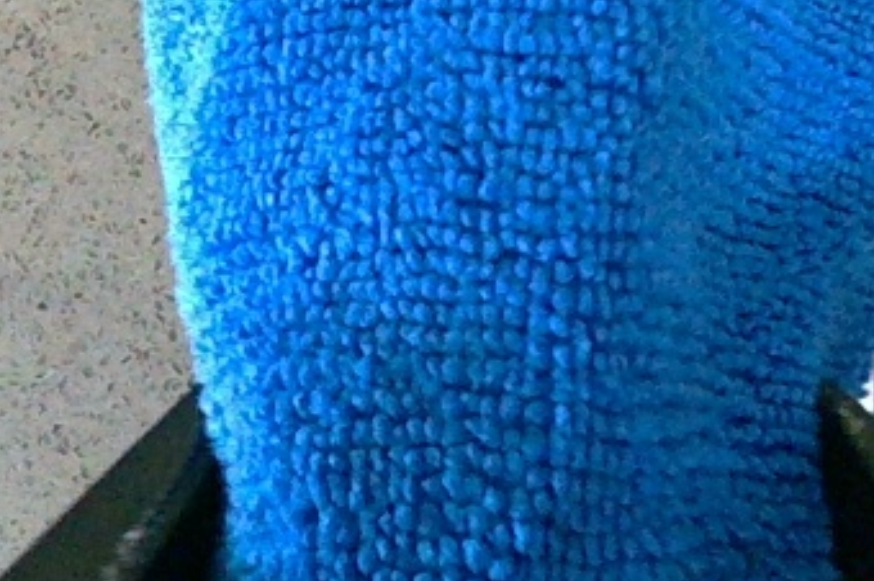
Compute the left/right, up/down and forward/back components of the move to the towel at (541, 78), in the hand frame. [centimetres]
Head 0.1 centimetres right, 3.9 centimetres up and 0.8 centimetres back.
